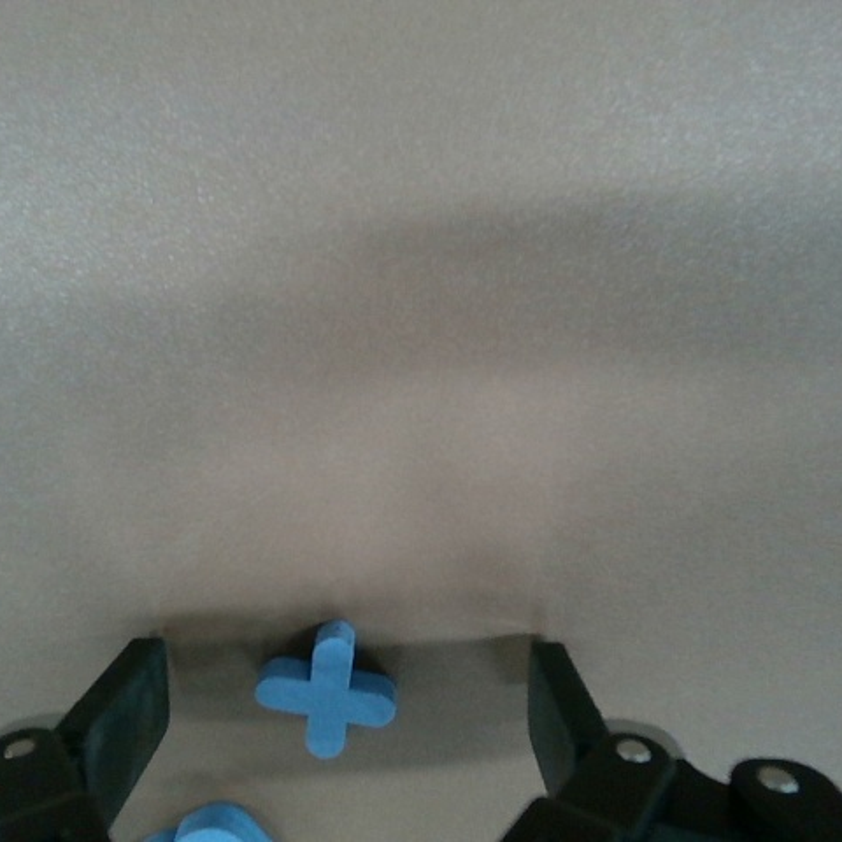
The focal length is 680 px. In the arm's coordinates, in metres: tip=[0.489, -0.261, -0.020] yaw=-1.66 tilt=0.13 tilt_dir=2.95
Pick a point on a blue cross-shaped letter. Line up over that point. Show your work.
Blue cross-shaped letter: pixel (339, 697)
Where the gripper would land: (347, 685)
Offset right in the picture ≈ 0.000 m
Offset up in the picture ≈ 0.010 m
Picture right, in the arm's axes = (cos(yaw), sin(yaw)) = (cos(-1.66), sin(-1.66)) = (-0.089, -0.996)
Picture up, in the arm's axes = (-sin(yaw), cos(yaw)) = (0.996, -0.089)
Move = offset right × picture right + offset up × picture up = 0.000 × (-0.089, -0.996) + 0.010 × (0.996, -0.089) = (0.010, -0.001) m
Target = tip + move = (0.489, -0.261) + (0.010, -0.001) = (0.499, -0.262) m
Distance to move = √(0.010² + (-0.001)²) = 0.010 m
Lined up already (within 0.02 m)? 0.010 < 0.02, so yes
